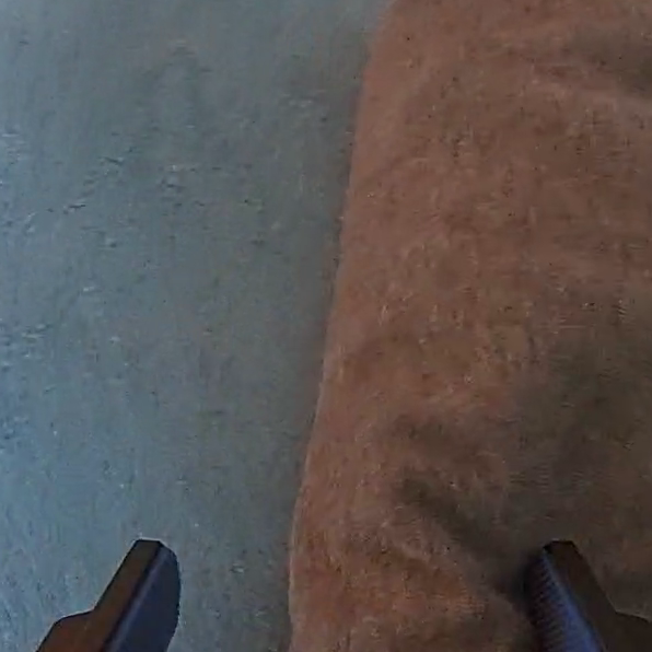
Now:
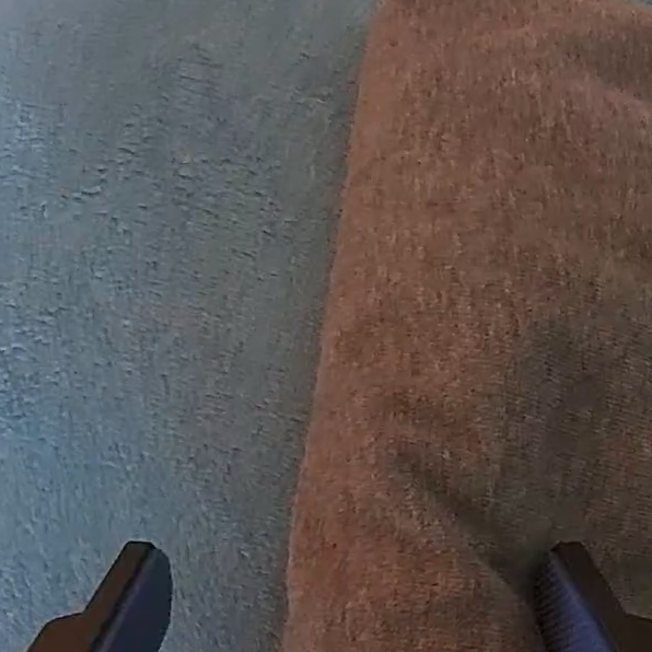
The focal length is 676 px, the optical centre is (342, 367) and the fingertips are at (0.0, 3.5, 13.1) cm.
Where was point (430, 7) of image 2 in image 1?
out of view
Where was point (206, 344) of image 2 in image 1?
[194, 360]
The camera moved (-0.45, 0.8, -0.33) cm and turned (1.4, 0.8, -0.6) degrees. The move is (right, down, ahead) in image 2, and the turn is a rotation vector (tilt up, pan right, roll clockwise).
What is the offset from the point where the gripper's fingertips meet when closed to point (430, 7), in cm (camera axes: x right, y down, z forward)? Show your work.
In image 1: out of view, so can't triangulate
Depth by eye ≈ 14.8 cm
Right of the camera ≈ 2.2 cm
Down from the camera ≈ -8.8 cm
From the fingertips = (right, down, depth) - fingertips = (2.2, -8.8, 14.8) - (0.0, 3.5, 13.1) = (2.2, -12.3, 1.7) cm
Would the fingertips close on that exact spot? no
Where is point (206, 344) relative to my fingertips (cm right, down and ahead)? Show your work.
In image 1: (194, 360)
Lens distortion: small
Without the rotation = (194, 360) rotated by (-1.4, -0.8, 0.6) degrees = (184, 375)
Shift in y = 375 - 344 = 31 px
Pixels from centre = 375 - 367 = 8 px
Depth = (focal length * move down - pixels from centre * move ahead) / shift = (676 * 0.8 - 8 * (-0.33)) / 31 = (540.8 - (-2.64)) / 31 = 543.44 / 31 = 17.5 cm
Right of the camera = (x - centre x) * depth / focal length = (206 - 342) * 17.5 / 676 = -3.5 cm
Down from the camera = (y - centre y) * depth / focal length = (344 - 367) * 17.5 / 676 = -0.6 cm
From the fingertips = (right, down, depth) - fingertips = (-3.5, -0.6, 17.5) - (0.0, 3.5, 13.1) = (-3.5, -4.1, 4.4) cm
Would the fingertips close on that exact spot? no
